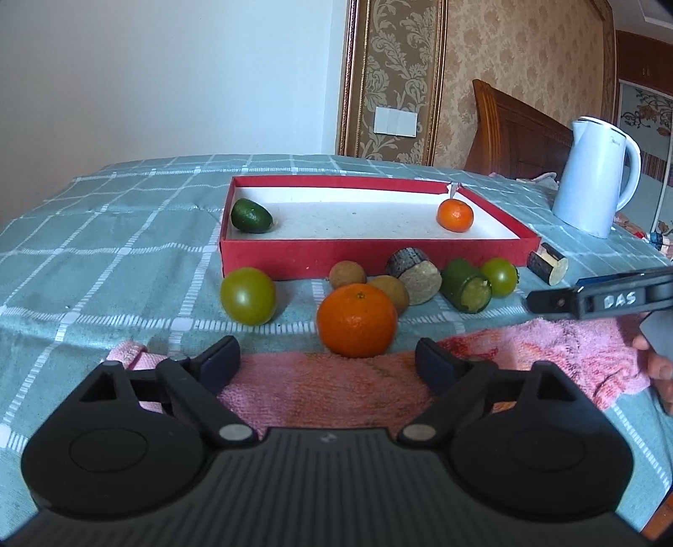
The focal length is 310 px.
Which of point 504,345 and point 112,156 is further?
point 112,156

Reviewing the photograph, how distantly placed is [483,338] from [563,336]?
0.238 feet

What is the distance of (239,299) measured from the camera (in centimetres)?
17.0

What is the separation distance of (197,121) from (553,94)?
1915mm

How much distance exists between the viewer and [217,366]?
0.383 feet

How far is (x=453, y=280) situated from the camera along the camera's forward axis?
21.5 cm

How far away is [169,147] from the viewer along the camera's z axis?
78.7 centimetres

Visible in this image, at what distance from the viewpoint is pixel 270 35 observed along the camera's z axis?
0.738 meters

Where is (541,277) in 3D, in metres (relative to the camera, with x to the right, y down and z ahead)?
(0.220, 0.012, 0.269)

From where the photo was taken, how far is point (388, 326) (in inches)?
6.30

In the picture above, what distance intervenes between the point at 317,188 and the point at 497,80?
130.8 cm

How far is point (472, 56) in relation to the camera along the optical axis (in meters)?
1.000

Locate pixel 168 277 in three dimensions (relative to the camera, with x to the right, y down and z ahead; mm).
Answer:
(-123, 9, 220)

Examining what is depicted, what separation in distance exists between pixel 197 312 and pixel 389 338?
12.1 centimetres

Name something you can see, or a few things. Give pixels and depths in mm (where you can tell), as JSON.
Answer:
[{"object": "green tomato", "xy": [248, 296], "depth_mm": 171}, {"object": "small dark green fruit", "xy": [251, 216], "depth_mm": 282}, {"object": "pink towel", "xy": [337, 391], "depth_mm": 126}, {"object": "red tray", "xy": [370, 254], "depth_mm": 231}, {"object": "checked tablecloth", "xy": [105, 236], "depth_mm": 275}, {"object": "brown kiwi", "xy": [391, 292]}]

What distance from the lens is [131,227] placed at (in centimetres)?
29.6

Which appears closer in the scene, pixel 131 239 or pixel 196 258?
pixel 196 258

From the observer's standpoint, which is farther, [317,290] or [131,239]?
[131,239]
